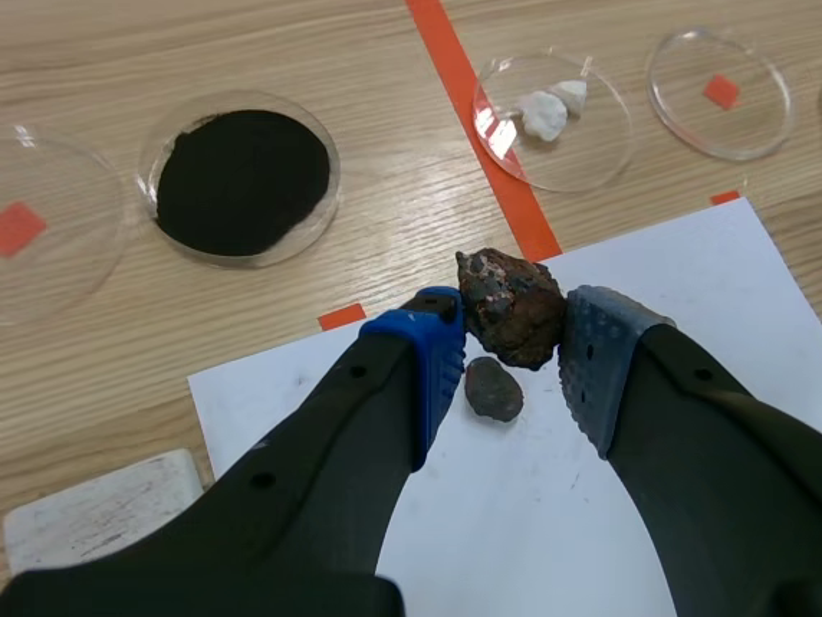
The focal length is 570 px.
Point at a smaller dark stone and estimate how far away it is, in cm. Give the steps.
Position in the image: (492, 390)
Edge pixels: (473, 410), (509, 373)
Apparent size = √((509 − 473)² + (410 − 373)²) = 52 px
Real size ≈ 2.2 cm
Distance = focal length × real size ÷ apparent size = 570 × 2.2 ÷ 52 = 24.1 cm
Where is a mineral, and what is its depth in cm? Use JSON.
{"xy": [510, 308], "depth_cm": 14.3}
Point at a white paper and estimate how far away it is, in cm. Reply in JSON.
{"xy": [704, 272], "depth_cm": 29.1}
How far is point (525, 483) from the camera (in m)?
0.238
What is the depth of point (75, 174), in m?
0.251
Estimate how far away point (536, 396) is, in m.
0.253
